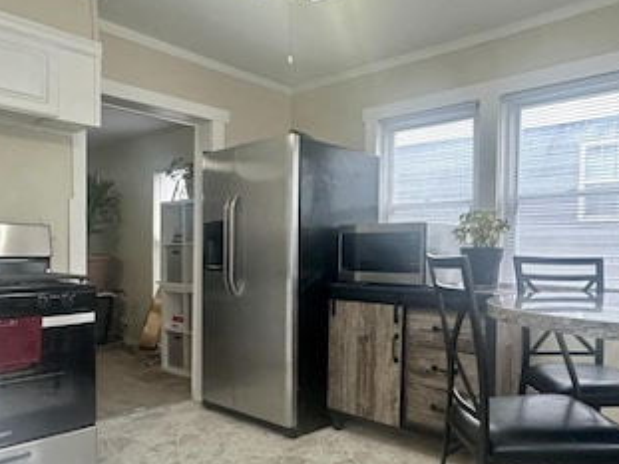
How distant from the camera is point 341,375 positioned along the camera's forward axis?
319 centimetres

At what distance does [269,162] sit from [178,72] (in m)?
1.12

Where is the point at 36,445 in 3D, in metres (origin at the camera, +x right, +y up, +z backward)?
(-1.18, -0.94, -2.37)

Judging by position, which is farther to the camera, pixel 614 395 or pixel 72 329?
pixel 72 329

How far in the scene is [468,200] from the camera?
11.4 ft

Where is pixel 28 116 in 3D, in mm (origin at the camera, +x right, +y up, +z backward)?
(-1405, 573, -2896)

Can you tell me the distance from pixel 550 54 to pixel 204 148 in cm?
247

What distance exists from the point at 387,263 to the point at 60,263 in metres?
1.86

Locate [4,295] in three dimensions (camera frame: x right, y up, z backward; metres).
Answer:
(-1.24, -0.27, -2.30)

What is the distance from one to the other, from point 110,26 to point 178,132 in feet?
7.50

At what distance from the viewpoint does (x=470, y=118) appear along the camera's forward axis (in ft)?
11.6

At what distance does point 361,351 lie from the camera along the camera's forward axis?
3094 millimetres

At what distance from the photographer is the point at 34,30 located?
2.80m

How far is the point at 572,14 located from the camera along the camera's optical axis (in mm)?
3003

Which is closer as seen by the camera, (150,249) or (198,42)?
(198,42)

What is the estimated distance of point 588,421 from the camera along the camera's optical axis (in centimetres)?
135

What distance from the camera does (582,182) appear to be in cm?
297

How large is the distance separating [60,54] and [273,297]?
1692 mm

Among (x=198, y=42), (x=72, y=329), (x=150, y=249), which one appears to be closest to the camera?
(x=72, y=329)

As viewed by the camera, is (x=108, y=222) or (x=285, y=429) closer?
(x=285, y=429)

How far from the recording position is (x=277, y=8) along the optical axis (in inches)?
126

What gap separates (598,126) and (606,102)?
0.13m

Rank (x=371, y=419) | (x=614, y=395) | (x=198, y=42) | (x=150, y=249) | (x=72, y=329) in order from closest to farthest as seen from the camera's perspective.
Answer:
(x=614, y=395), (x=72, y=329), (x=371, y=419), (x=198, y=42), (x=150, y=249)
